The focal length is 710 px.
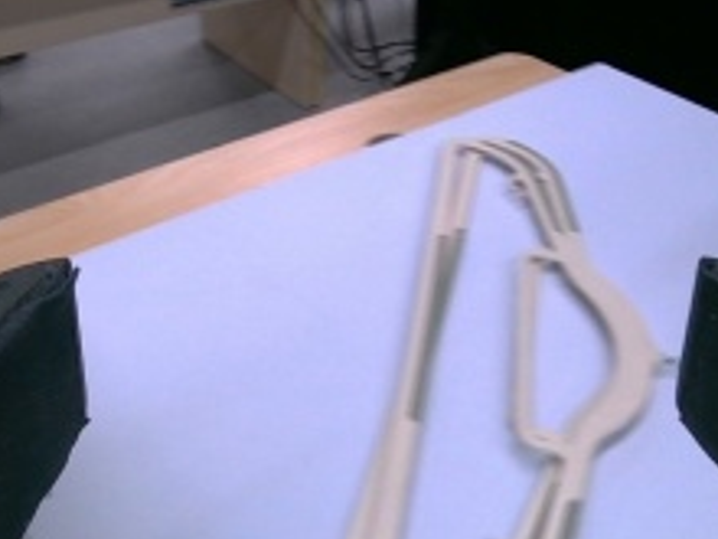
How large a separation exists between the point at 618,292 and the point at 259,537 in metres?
0.260

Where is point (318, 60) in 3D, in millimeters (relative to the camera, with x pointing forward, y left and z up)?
(1799, 107, 536)

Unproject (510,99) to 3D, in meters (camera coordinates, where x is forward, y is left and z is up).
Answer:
(0.634, -0.133, 0.150)

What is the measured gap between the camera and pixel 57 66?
197.8 centimetres

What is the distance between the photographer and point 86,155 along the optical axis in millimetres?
1631

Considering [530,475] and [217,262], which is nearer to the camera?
[530,475]

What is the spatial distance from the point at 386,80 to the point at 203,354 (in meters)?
1.676

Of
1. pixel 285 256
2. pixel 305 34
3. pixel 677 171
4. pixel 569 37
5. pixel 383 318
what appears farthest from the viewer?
pixel 305 34

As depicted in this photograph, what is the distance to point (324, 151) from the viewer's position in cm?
58.8

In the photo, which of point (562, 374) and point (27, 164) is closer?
point (562, 374)

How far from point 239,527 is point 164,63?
1.934 m

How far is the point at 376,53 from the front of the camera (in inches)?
77.25

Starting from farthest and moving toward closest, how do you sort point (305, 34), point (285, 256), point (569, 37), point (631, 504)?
1. point (305, 34)
2. point (569, 37)
3. point (285, 256)
4. point (631, 504)

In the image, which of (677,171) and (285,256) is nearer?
(285,256)

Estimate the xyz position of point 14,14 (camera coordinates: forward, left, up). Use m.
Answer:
(1.303, 0.664, 0.491)

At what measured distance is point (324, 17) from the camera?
1.730 m

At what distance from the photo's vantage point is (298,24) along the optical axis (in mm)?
1745

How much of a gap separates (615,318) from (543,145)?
0.198m

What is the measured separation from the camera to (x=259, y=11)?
6.082 feet

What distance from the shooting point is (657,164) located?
0.562 meters

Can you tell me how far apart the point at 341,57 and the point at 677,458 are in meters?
1.671

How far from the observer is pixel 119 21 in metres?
1.441

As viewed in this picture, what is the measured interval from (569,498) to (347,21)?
70.03 inches
